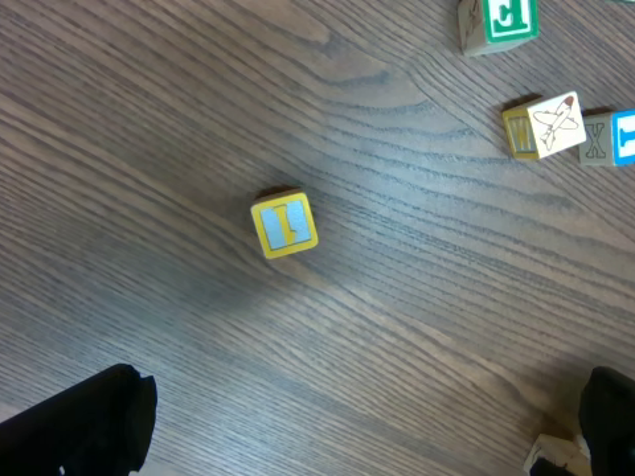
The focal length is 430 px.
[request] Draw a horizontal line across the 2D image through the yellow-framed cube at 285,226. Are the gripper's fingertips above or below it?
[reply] In the 2D image, the gripper's fingertips are below the yellow-framed cube at 285,226.
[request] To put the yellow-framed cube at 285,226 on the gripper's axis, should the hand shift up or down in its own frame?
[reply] It's down.
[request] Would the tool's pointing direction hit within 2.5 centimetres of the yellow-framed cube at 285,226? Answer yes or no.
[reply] No.
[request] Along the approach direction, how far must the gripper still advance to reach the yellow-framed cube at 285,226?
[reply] 13.5 centimetres in the pointing direction.
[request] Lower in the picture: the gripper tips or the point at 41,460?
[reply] In the picture, the point at 41,460 appears lower than the gripper tips.
